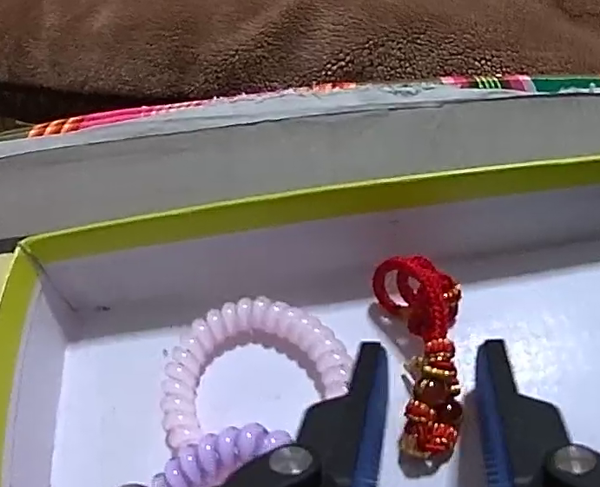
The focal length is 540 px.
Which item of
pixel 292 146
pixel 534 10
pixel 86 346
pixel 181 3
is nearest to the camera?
pixel 86 346

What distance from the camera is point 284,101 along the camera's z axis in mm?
209

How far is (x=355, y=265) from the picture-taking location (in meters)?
0.146

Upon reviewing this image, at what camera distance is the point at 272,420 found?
131 millimetres

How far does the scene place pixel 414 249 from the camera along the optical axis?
5.64 inches

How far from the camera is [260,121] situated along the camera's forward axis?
20.1 centimetres

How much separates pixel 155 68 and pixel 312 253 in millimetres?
311

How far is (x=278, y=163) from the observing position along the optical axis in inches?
7.34

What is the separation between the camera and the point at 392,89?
204 mm

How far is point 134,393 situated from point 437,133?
0.437 ft

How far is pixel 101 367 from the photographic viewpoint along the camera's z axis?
14.9 centimetres

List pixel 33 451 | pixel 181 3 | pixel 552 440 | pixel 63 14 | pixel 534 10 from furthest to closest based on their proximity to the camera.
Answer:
pixel 63 14 → pixel 181 3 → pixel 534 10 → pixel 33 451 → pixel 552 440

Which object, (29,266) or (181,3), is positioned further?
(181,3)

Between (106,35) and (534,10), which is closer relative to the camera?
(534,10)

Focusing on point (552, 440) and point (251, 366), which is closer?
point (552, 440)

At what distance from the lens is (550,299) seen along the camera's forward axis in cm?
13.8

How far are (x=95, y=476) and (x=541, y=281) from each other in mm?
137

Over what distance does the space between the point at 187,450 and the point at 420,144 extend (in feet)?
0.415

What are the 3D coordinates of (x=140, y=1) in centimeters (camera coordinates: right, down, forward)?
(-15.2, -20.7, 42.6)

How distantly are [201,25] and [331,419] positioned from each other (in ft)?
1.204

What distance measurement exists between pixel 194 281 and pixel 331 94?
0.099 m

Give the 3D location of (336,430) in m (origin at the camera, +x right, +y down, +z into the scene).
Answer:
(0.005, 0.034, 0.092)

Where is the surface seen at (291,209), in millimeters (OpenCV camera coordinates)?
(-2, -9, 137)
